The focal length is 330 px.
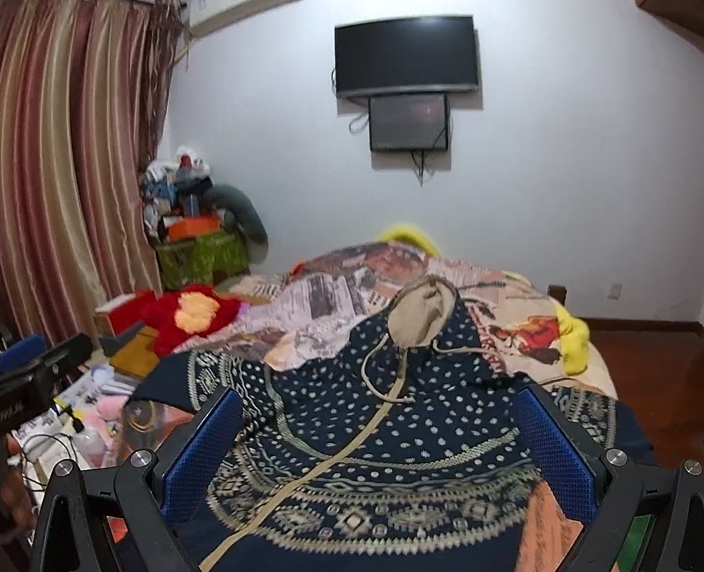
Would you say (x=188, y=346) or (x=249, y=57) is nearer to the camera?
(x=188, y=346)

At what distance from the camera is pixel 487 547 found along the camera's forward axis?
17.0cm

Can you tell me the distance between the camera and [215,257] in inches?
68.81

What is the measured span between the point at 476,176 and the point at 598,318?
1.133 metres

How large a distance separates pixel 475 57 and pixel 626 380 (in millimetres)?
1761

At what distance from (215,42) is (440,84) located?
1.601 m

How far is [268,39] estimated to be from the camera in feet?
5.099

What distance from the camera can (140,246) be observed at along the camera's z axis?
5.545 feet

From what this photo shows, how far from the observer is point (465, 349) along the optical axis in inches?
19.36

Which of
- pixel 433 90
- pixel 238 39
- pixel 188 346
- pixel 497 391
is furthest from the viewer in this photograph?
pixel 238 39

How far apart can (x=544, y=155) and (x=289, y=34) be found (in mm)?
1622

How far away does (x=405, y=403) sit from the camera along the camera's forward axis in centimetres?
46.6

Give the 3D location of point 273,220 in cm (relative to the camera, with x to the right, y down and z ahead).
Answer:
(-49.3, -41.0, 196.4)

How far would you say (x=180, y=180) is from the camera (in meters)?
1.713

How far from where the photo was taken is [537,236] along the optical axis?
1.520 m

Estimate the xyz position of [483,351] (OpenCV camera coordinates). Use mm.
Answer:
(207, 104, 477)

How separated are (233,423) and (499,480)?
0.291m

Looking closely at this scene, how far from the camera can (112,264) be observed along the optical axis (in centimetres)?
156.0

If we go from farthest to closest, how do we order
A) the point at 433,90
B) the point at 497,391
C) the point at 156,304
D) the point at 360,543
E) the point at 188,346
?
1. the point at 433,90
2. the point at 156,304
3. the point at 188,346
4. the point at 497,391
5. the point at 360,543

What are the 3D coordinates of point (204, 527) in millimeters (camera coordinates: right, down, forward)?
(-169, 262, 256)

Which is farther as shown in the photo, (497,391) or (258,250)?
(258,250)

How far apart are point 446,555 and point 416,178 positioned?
1665 millimetres

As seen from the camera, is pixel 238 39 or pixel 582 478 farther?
pixel 238 39
